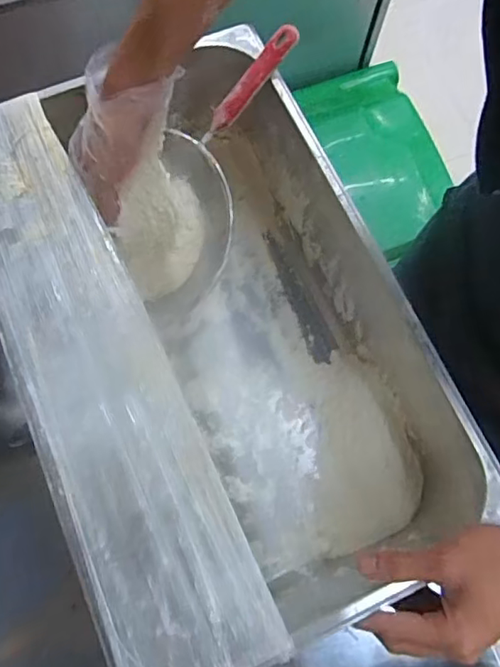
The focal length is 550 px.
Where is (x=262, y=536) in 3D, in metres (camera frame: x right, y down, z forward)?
(0.012, 0.199, 0.551)

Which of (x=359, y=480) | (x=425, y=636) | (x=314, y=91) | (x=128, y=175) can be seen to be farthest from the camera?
(x=314, y=91)

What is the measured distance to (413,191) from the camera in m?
0.991

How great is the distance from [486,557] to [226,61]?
0.520 meters

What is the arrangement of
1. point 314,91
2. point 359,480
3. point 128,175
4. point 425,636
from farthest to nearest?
point 314,91 → point 359,480 → point 128,175 → point 425,636

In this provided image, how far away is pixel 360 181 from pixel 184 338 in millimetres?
557

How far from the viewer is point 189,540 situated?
16.21 inches

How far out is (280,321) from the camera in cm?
61.6

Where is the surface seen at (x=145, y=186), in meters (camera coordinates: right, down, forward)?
(-0.098, -0.137, 0.511)

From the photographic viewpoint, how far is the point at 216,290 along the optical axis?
61.8cm

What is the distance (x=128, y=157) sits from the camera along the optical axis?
48.7 centimetres

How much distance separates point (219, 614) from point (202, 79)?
1.691ft

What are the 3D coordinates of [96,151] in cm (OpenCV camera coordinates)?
(-13.5, -16.0, 48.0)

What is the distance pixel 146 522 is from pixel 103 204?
0.278 m

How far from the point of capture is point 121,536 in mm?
412

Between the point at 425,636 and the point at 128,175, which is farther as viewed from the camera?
the point at 128,175

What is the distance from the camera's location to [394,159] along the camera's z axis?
39.70 inches

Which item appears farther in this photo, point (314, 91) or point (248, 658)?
point (314, 91)

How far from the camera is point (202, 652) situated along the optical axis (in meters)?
0.395

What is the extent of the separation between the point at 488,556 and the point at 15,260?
17.09 inches

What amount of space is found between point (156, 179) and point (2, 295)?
17.2 cm

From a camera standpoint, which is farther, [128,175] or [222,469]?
[222,469]

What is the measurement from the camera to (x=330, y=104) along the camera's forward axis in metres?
1.049
